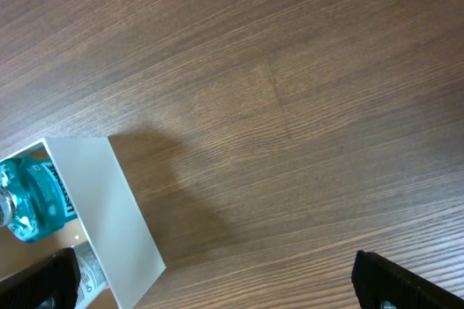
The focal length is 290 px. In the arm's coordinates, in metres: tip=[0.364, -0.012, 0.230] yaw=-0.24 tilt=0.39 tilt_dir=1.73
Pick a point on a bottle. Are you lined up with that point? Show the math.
Bottle: pixel (25, 203)
Spot straight below the gripper: (257, 174)
Offset right in the image ≈ -0.184 m
Offset up in the image ≈ -0.014 m
Image right, in the arm's axes = (cos(yaw), sin(yaw)) = (cos(-0.24), sin(-0.24)) = (0.971, -0.238)
Image up, in the arm's axes = (-sin(yaw), cos(yaw)) = (0.238, 0.971)
Move = offset right · image right + offset up · image up = -0.184 · (0.971, -0.238) + (-0.014) · (0.238, 0.971) = (-0.182, 0.030) m
Goal = tip + move = (0.364, -0.012) + (-0.182, 0.030) = (0.182, 0.018) m
Length of the move = √((-0.182)² + 0.030²) = 0.184 m
Lined up (within 0.02 m)? 0.184 ≥ 0.02, so no
